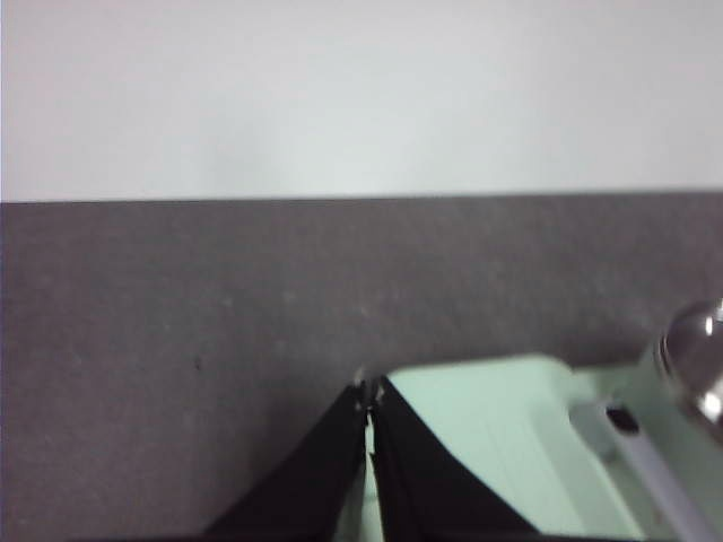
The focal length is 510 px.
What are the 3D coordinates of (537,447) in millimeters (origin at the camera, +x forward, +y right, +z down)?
(354, 115, 121)

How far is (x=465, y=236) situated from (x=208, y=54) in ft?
1.25

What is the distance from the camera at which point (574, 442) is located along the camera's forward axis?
36.0 centimetres

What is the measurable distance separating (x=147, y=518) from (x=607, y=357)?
0.46 meters

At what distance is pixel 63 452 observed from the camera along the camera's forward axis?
401 mm

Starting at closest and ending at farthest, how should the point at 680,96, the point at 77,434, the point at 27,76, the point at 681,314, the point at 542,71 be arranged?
1. the point at 681,314
2. the point at 77,434
3. the point at 27,76
4. the point at 542,71
5. the point at 680,96

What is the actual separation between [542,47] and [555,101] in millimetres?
82

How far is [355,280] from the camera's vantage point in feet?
1.96

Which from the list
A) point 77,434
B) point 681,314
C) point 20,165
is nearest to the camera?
point 681,314

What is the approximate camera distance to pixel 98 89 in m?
0.56

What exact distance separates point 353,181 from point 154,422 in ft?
1.36

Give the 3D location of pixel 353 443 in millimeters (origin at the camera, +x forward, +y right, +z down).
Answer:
(92, -3, 31)

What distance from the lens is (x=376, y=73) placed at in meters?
0.62

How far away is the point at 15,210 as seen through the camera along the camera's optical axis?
0.62m

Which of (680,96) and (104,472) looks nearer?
(104,472)

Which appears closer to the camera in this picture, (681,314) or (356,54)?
(681,314)

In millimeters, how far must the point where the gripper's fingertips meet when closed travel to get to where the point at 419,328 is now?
431

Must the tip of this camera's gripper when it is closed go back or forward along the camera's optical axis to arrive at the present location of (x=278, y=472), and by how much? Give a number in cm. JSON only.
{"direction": "back", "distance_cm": 4.2}

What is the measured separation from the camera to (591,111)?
2.408 feet

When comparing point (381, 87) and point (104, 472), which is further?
point (381, 87)

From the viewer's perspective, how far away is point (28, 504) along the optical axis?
0.37 metres

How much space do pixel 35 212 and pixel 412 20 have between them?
0.50m

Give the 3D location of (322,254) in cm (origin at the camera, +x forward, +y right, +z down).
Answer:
(62.5, -5.8, -2.1)

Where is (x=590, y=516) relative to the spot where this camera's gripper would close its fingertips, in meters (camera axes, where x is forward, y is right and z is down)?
(0.196, 0.135, 0.122)

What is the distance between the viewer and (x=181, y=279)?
561mm

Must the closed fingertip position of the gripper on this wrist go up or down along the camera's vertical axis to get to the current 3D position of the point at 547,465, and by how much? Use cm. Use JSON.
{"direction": "down", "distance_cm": 10.0}

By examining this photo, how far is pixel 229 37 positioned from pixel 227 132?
4.36 inches
